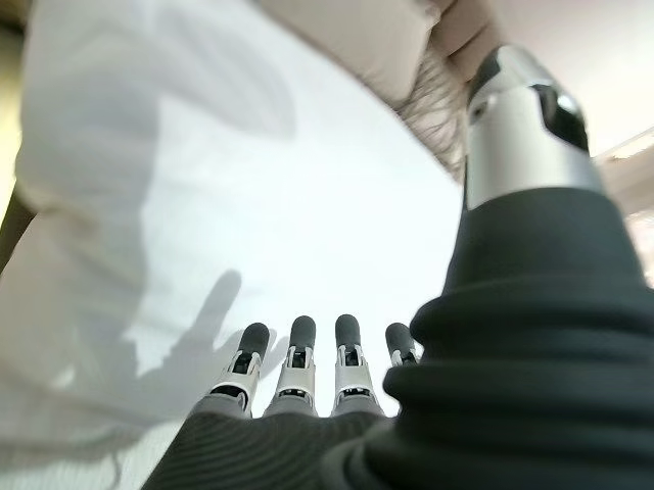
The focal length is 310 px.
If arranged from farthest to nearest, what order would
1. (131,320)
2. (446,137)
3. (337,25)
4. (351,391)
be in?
(446,137), (337,25), (131,320), (351,391)

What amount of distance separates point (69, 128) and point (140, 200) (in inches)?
3.18

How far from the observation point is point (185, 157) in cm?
29.4

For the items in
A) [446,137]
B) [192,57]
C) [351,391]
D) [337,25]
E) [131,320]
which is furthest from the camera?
[446,137]

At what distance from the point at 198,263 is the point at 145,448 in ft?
0.451

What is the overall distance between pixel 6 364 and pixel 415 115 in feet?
3.618

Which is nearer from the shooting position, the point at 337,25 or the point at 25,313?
the point at 25,313

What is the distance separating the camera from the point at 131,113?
0.275 metres

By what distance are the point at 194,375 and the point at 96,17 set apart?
0.322 m

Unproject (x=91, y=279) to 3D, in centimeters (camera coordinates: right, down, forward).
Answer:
(-18.2, 2.0, 24.3)

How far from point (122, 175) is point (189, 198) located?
2.19 inches

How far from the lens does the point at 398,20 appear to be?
902 millimetres

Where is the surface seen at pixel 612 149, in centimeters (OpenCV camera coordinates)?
(179.7, -65.3, 197.6)

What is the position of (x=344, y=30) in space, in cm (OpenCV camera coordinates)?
(4.5, -56.4, 79.3)

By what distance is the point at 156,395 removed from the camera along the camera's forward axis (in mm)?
217

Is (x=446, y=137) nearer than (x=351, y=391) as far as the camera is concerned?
No

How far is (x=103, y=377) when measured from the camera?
0.236 meters

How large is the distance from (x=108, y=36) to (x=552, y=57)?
1832 millimetres

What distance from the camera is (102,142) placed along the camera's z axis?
267 mm

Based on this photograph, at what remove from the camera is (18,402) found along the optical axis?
0.253 metres

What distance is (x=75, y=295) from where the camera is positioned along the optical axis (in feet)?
0.798

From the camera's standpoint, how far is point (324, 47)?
0.791 metres
